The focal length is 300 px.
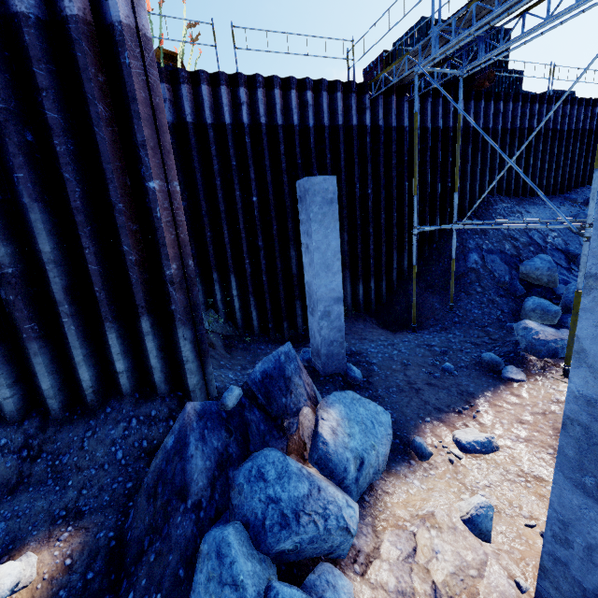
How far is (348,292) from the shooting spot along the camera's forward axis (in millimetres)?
10742

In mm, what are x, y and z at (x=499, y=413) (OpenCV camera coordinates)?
(3543, 2023, 5285)

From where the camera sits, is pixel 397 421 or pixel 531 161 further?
pixel 531 161

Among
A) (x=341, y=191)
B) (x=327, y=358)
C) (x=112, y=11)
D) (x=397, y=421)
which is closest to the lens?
(x=112, y=11)

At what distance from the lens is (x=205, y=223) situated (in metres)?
8.54

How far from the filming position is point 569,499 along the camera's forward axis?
226cm

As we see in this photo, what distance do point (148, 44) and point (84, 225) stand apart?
9.05ft

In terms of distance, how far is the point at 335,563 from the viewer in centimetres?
293

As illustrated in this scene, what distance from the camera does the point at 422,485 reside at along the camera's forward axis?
13.4 feet

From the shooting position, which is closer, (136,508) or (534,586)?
(534,586)

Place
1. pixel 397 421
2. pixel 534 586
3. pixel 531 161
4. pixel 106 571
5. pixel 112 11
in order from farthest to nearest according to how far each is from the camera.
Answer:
pixel 531 161 > pixel 397 421 > pixel 112 11 > pixel 106 571 > pixel 534 586

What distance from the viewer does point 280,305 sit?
9.92 meters

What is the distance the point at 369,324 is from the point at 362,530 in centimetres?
756

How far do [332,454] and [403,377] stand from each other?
12.2ft

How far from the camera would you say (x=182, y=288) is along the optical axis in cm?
500

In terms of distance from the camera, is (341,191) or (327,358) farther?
(341,191)

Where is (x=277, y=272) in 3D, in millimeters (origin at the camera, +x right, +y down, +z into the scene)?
(-707, -858, 9633)

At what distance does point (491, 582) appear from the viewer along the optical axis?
274 centimetres

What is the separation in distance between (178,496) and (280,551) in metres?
1.28

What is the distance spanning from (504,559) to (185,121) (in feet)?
33.1

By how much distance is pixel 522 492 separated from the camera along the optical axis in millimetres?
3877

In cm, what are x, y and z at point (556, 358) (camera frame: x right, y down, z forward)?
(550, 127, 639)

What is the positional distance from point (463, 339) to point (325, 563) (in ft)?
23.6
